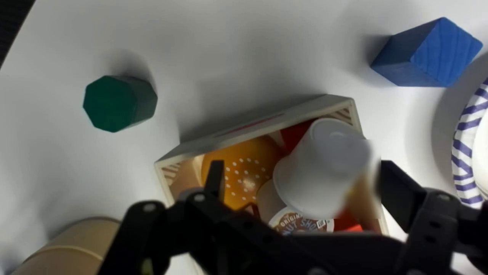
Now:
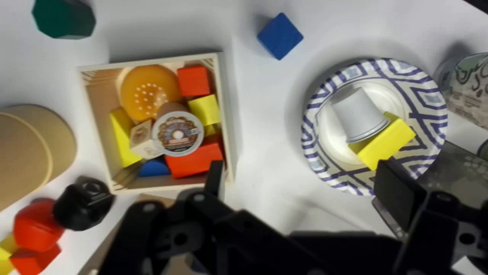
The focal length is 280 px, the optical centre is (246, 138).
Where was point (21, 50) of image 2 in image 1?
[72, 153]
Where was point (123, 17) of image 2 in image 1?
[190, 82]
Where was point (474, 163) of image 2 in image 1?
out of view
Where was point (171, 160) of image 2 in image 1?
hidden
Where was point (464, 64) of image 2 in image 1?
out of view
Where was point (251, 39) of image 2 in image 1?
[365, 71]
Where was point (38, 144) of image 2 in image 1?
out of view
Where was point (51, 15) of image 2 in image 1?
[109, 103]
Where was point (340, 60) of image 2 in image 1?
out of view
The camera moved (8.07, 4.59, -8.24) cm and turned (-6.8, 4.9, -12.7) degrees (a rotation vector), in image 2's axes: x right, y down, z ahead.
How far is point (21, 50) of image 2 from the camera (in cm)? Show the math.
Same point in image 1: (72, 153)
Lens distortion: small
Corrected for the turn = (72, 153) rotated by (6.8, -4.9, 12.7) degrees = (40, 76)
Shift in y = 76 − 50 = 26 px
Pixels from centre = 76 − 138 = -62 px
Depth = (focal length × move down − pixels from centre × move ahead) / shift = (280 × 4.59 − (-62) × (-8.24)) / 26 = (1285.2 − 510.88) / 26 = 774.32 / 26 = 29.8 cm
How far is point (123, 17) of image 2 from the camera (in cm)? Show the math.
Same point in image 1: (190, 82)
Lens distortion: small
Corrected for the turn = (190, 82) rotated by (6.8, -4.9, 12.7) degrees = (181, 31)
Shift in x = 181 − 123 = 58 px
Pixels from centre = 181 − 246 = -65 px
Depth = (focal length × move right − pixels from centre × move ahead) / shift = (280 × 8.07 − (-65) × (-8.24)) / 58 = (2259.6 − 535.6) / 58 = 1724 / 58 = 29.7 cm
